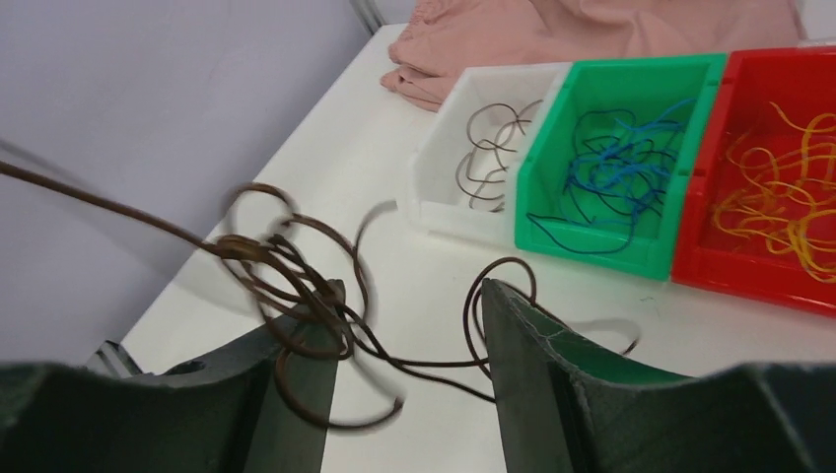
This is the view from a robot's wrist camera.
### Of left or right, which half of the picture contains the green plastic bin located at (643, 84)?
Right.

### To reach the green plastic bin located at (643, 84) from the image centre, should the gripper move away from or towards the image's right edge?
Towards.

